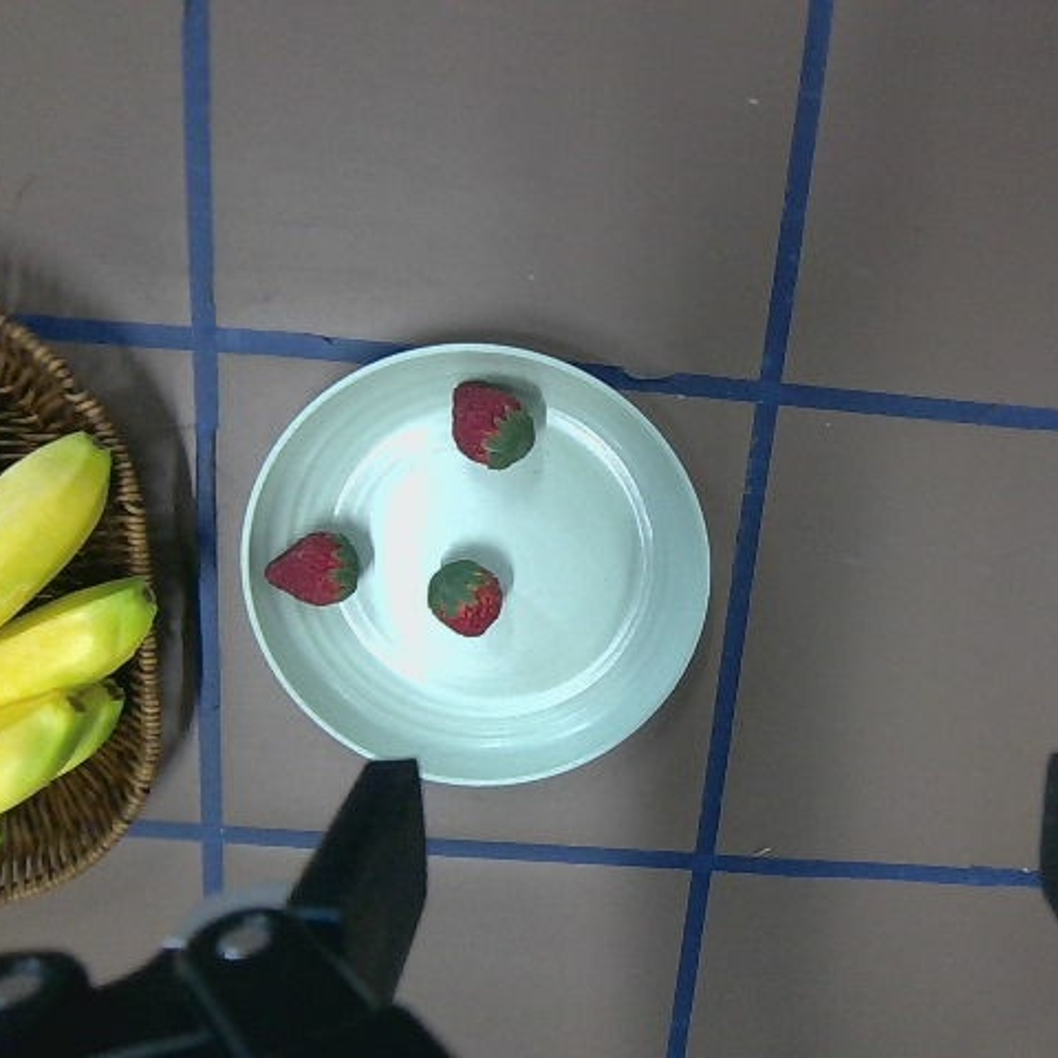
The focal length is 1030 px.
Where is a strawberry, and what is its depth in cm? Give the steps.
Pixel: (494, 430)
Edge pixels: (493, 386), (493, 468)
Apparent size = 468 − 386 = 82 px
True size ≈ 3.3 cm
Distance = focal length × true size / apparent size = 1030 × 3.3 / 82 = 41.5 cm
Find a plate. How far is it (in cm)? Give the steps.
Pixel: (587, 530)
Edge pixels: (241, 564), (708, 564)
Apparent size = 708 − 241 = 467 px
True size ≈ 19.5 cm
Distance = focal length × true size / apparent size = 1030 × 19.5 / 467 = 43.0 cm
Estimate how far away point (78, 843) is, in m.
0.454
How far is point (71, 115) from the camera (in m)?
0.400
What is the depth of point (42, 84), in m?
0.396
